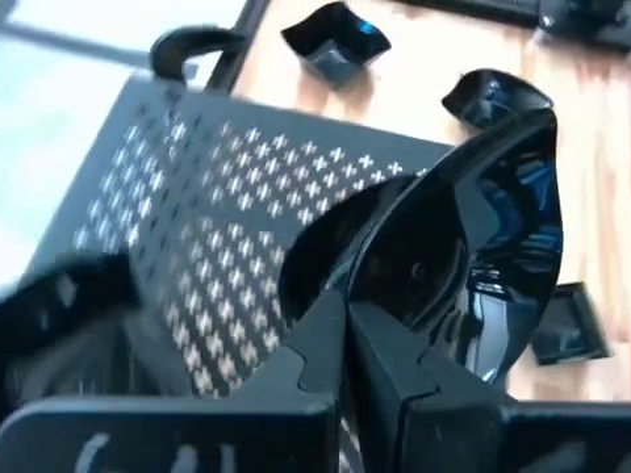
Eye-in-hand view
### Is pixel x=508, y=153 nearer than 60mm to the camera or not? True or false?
False.

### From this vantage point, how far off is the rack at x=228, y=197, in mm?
216mm or so.

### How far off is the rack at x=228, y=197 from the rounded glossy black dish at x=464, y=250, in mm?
I get 131mm.

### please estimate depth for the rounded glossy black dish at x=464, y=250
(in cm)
12.1cm, roughly.

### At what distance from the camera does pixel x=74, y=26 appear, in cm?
154.0cm, roughly.

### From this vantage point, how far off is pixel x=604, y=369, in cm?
Around 34.5cm.

